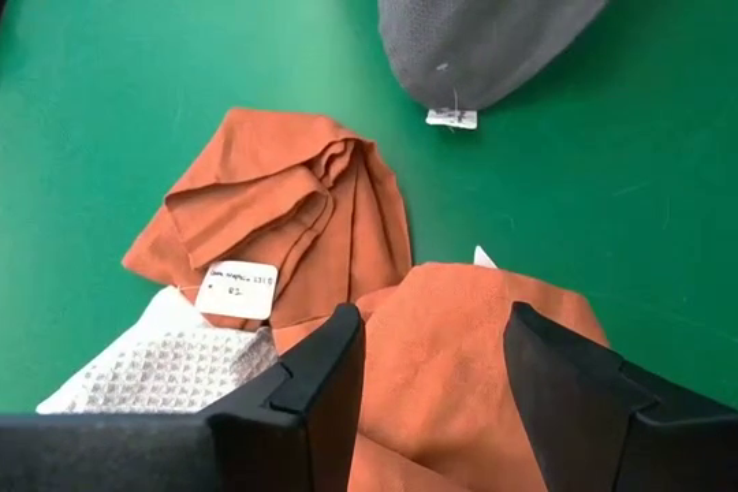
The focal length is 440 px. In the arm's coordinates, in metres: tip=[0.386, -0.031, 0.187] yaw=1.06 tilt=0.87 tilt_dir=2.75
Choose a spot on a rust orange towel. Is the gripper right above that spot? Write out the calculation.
Rust orange towel: at (457, 340)
Where the gripper would land: (446, 395)
Gap right in the picture ≈ 0.005 m
Gap up in the picture ≈ 0.021 m
Picture right, in the arm's axes = (cos(yaw), sin(yaw)) = (cos(1.06), sin(1.06)) = (0.489, 0.872)
Picture up, in the arm's axes = (-sin(yaw), cos(yaw)) = (-0.872, 0.489)
Move = gap right × picture right + gap up × picture up = 0.005 × (0.489, 0.872) + 0.021 × (-0.872, 0.489) = (-0.016, 0.015) m
New position = tip + move = (0.386, -0.031) + (-0.016, 0.015) = (0.370, -0.016) m
Length of the move = √((-0.016)² + 0.015²) = 0.022 m
Lined up (within 0.02 m)? 0.022 ≥ 0.02, so no
